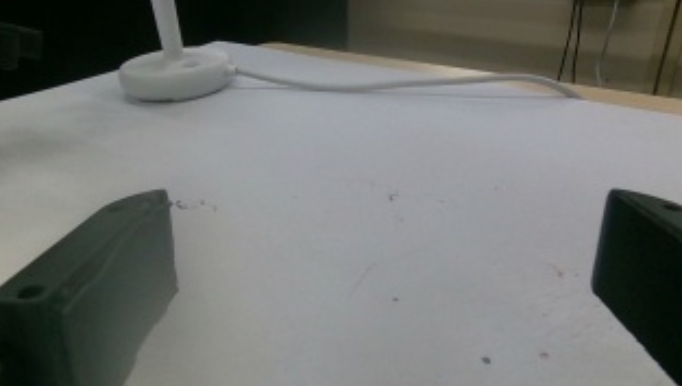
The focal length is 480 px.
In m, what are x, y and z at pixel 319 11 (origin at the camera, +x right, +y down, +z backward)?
(-0.064, -0.528, -1.363)

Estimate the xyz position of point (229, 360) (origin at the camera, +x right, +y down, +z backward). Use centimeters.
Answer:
(-4.4, 6.6, -18.7)

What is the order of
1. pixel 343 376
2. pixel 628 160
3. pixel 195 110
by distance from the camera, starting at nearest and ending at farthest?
pixel 343 376 < pixel 628 160 < pixel 195 110

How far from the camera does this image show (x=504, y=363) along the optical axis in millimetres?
178

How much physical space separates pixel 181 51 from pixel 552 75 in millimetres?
1266

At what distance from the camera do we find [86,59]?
2.775 feet

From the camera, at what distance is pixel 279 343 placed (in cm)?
19.3

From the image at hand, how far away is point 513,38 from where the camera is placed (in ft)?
4.804

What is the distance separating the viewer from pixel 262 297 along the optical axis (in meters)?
0.216

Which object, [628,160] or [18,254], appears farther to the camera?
[628,160]

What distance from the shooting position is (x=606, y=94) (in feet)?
1.421

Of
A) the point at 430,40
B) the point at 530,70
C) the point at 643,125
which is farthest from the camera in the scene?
the point at 430,40

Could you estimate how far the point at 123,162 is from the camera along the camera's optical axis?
1.154 feet

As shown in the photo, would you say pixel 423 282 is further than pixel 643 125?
No

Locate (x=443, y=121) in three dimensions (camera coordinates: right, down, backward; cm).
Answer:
(8.2, -5.8, -37.6)

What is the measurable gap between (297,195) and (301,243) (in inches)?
1.97

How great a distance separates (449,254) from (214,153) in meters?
0.199

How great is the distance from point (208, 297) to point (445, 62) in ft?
5.138

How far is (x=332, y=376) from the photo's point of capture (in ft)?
0.584

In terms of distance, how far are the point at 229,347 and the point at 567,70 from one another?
1.487 metres

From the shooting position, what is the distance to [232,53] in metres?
0.619
